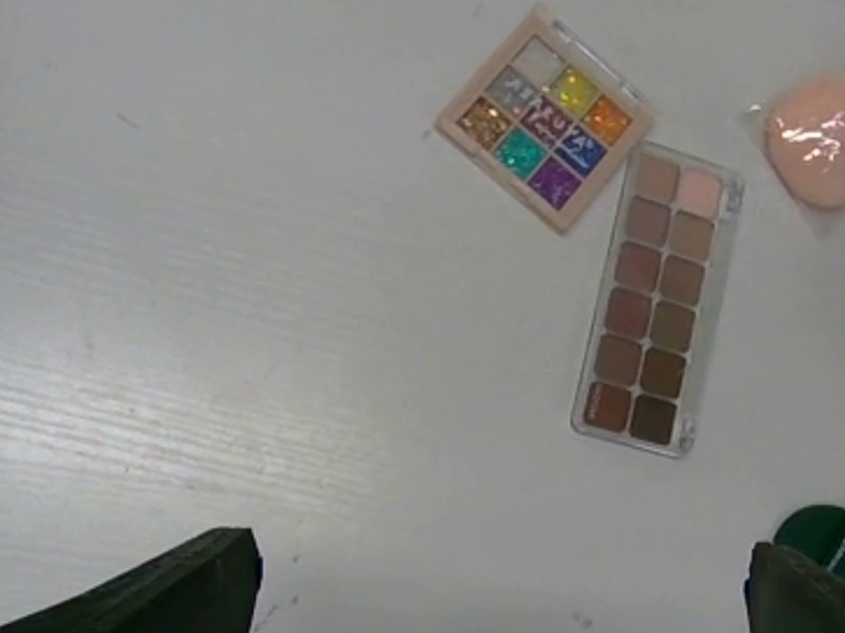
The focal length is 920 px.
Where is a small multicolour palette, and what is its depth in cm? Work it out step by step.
Pixel: (545, 115)
Endpoints: (484, 63), (612, 176)
Span in pixels = √((612 − 484)² + (176 − 63)²) = 171 px
Physical span ≈ 7.1 cm
Depth = focal length × physical span ÷ span in pixels = 920 × 7.1 ÷ 171 = 38.2 cm
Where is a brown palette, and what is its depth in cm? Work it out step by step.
Pixel: (680, 201)
Endpoints: (630, 442), (691, 157)
Span in pixels = √((691 − 630)² + (442 − 157)²) = 291 px
Physical span ≈ 13.1 cm
Depth = focal length × physical span ÷ span in pixels = 920 × 13.1 ÷ 291 = 41.4 cm
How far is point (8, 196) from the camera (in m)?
0.338
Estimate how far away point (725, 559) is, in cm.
39.4
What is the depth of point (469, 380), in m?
0.373
